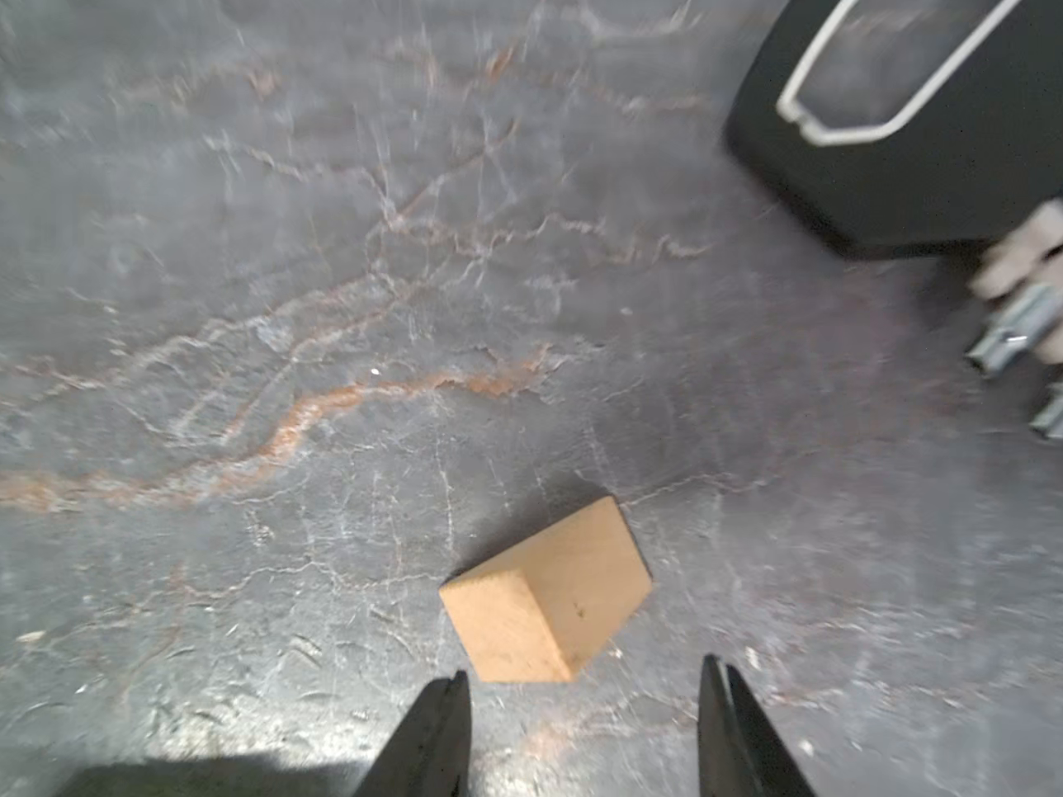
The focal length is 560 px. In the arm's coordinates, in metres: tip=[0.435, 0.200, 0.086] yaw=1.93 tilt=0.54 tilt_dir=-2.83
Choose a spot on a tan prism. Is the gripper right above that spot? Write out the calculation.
Tan prism: pixel (550, 594)
Spot straight below the gripper: (584, 649)
Gap right in the image ≈ -0.008 m
Gap up in the image ≈ 0.012 m
Image right, in the arm's axes = (cos(yaw), sin(yaw)) = (cos(1.93), sin(1.93)) = (-0.352, 0.936)
Image up, in the arm's axes = (-sin(yaw), cos(yaw)) = (-0.936, -0.352)
Move = gap right × image right + gap up × image up = -0.008 × (-0.352, 0.936) + 0.012 × (-0.936, -0.352) = (-0.008, -0.012) m
Target = tip + move = (0.435, 0.200) + (-0.008, -0.012) = (0.427, 0.188) m
Length of the move = √((-0.008)² + (-0.012)²) = 0.014 m
Lined up (within 0.02 m)? 0.014 < 0.02, so yes
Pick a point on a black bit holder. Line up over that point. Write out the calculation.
Black bit holder: pixel (986, 101)
Spot straight below the gripper: (584, 649)
Gap right in the image ≈ 0.108 m
Gap up in the image ≈ 0.133 m
Image right, in the arm's axes = (cos(yaw), sin(yaw)) = (cos(1.93), sin(1.93)) = (-0.352, 0.936)
Image up, in the arm's axes = (-sin(yaw), cos(yaw)) = (-0.936, -0.352)
Move = gap right × image right + gap up × image up = 0.108 × (-0.352, 0.936) + 0.133 × (-0.936, -0.352) = (-0.163, 0.054) m
Target = tip + move = (0.435, 0.200) + (-0.163, 0.054) = (0.272, 0.254) m
Length of the move = √((-0.163)² + 0.054²) = 0.172 m
Lined up before moving (within 0.02 m)? 0.172 ≥ 0.02, so no
